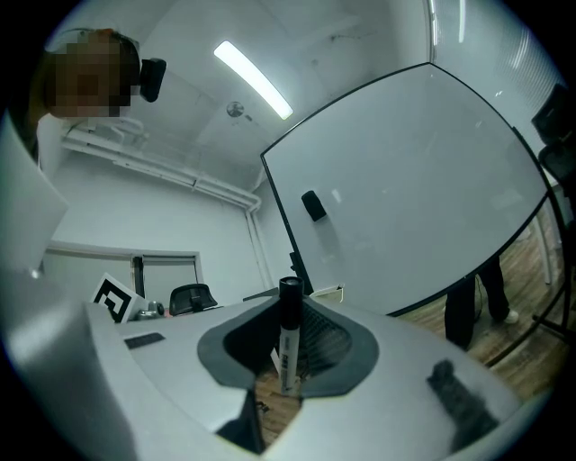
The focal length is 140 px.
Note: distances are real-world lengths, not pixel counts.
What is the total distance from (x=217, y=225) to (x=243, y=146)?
1617 millimetres

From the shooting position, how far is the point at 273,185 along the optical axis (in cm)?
62.3

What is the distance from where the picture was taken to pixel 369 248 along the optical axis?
1.266ft

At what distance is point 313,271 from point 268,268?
2.347 m

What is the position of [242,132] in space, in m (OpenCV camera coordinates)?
(-0.852, -1.759, 2.075)

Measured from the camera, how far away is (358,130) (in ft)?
1.430

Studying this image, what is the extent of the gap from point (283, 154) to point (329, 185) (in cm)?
30.5

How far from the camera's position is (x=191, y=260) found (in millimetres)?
1720

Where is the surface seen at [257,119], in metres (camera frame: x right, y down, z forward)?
(-0.477, -1.656, 1.672)

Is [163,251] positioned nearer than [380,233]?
No

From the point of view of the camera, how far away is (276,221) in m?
2.747

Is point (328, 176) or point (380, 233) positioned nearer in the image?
point (380, 233)

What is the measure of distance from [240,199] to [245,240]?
2.780 feet

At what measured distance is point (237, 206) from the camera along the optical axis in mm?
2828

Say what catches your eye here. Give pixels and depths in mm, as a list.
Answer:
- whiteboard marker [288, 346]: 101 mm

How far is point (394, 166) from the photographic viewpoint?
0.363 m

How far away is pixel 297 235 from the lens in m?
0.522

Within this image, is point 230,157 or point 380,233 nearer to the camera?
point 380,233
